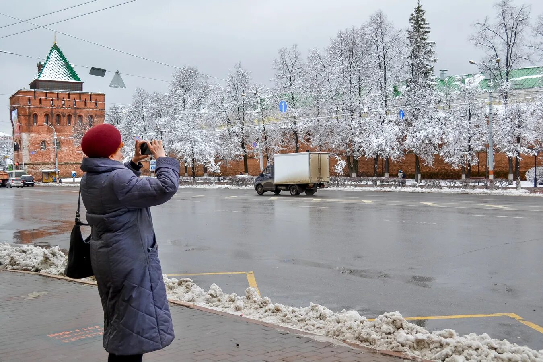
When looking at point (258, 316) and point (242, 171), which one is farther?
point (242, 171)

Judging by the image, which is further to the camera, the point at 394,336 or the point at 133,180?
the point at 394,336

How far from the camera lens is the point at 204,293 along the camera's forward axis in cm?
735

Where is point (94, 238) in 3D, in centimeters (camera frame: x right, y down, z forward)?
(-116, 38, 333)

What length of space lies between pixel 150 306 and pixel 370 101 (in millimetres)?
43184

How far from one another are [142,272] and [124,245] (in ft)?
0.67

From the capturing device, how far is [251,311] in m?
6.52

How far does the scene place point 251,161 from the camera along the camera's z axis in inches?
2650

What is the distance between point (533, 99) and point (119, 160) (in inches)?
1671

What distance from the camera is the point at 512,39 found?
39312 millimetres

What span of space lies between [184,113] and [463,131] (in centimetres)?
3108

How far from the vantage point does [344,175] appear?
55.7 meters

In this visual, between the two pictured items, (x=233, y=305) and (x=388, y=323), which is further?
(x=233, y=305)

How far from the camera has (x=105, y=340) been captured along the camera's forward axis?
3.20m

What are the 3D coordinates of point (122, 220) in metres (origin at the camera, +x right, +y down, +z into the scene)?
(-0.95, 0.25, 3.24)

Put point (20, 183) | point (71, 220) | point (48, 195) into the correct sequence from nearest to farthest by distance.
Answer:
point (71, 220), point (48, 195), point (20, 183)

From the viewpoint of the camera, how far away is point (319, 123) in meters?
48.7

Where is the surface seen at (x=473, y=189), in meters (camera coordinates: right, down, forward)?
(13.99, 0.57, 35.06)

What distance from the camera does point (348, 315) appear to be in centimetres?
591

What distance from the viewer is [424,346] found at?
16.2ft

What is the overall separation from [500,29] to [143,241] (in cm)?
4235

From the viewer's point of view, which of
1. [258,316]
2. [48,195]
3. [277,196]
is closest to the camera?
[258,316]

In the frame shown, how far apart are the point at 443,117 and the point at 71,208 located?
3196 cm
